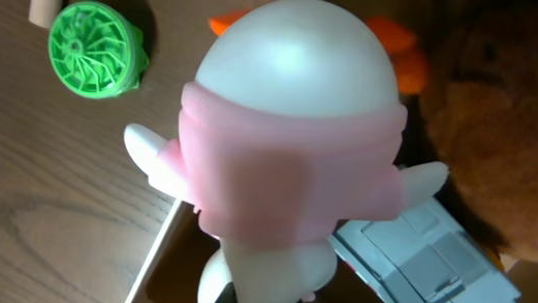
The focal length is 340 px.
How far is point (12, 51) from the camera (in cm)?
21.7
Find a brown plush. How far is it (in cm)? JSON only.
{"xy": [505, 97], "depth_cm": 12.4}
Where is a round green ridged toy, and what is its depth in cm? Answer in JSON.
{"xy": [99, 60], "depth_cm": 18.5}
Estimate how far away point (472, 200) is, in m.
0.14
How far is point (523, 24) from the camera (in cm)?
12.6
